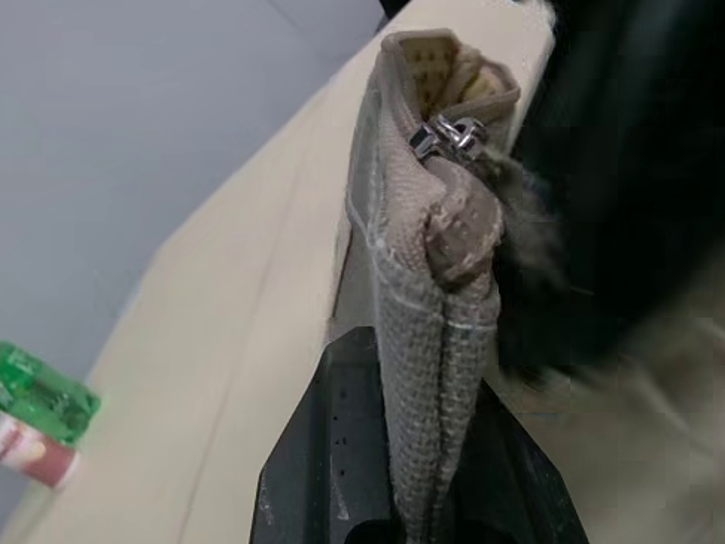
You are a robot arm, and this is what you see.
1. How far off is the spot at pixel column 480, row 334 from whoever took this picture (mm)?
Roughly 61 millimeters.
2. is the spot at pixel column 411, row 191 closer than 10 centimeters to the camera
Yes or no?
yes
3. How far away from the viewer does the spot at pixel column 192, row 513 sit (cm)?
The spot at pixel column 192, row 513 sits about 29.7 centimeters away.
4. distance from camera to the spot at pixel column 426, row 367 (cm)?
Maybe 6.1 centimeters.
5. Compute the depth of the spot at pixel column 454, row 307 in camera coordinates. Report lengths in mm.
Approximately 61 millimeters.
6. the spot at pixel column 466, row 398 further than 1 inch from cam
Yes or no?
yes
